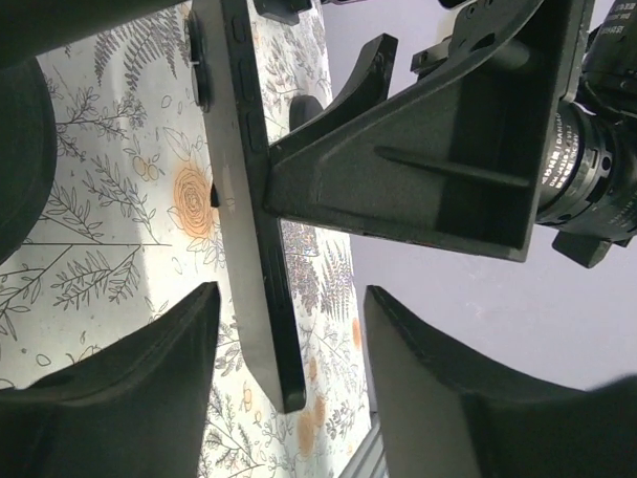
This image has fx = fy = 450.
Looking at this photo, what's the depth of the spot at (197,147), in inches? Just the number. 10.7
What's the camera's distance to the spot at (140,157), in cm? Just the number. 21.8
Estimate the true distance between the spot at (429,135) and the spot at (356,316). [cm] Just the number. 47.1
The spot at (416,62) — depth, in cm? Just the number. 22.9
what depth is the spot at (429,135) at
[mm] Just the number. 139
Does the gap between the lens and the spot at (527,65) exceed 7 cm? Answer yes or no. Yes.
